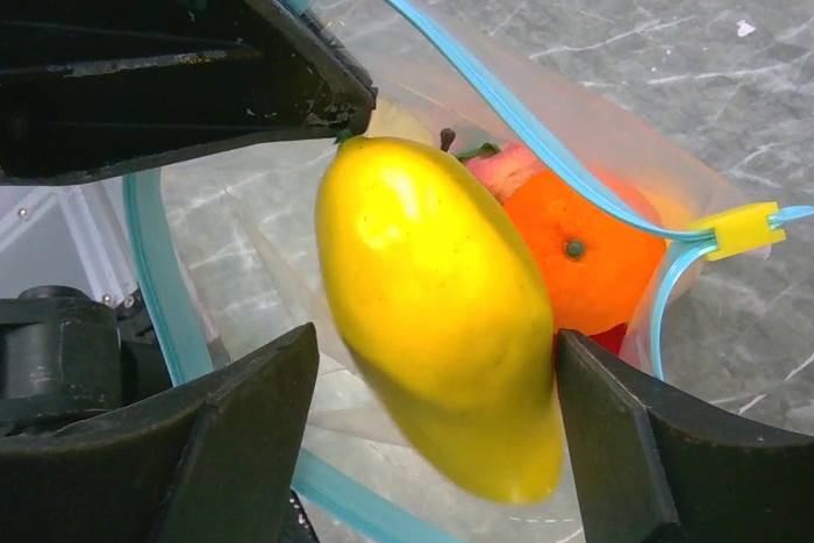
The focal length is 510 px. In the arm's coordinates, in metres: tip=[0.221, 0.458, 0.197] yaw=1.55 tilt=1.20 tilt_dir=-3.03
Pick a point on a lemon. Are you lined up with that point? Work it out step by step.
Lemon: pixel (420, 244)
Going straight down, the gripper lands at: (437, 340)
Gap right in the image ≈ 0.008 m, after correcting for the viewing angle (in raw pixels, the point is left of the landing spot)
Gap up in the image ≈ 0.017 m
Image right, in the arm's axes = (cos(yaw), sin(yaw)) = (cos(1.55), sin(1.55)) = (0.021, 1.000)
Image up, in the arm's axes = (-sin(yaw), cos(yaw)) = (-1.000, 0.021)
Move = gap right · image right + gap up · image up = 0.008 · (0.021, 1.000) + 0.017 · (-1.000, 0.021) = (-0.017, 0.008) m
New position = tip + move = (0.221, 0.458) + (-0.017, 0.008) = (0.204, 0.466) m
Distance to move = √((-0.017)² + 0.008²) = 0.019 m
Lined up (within 0.02 m)? 0.019 < 0.02, so yes
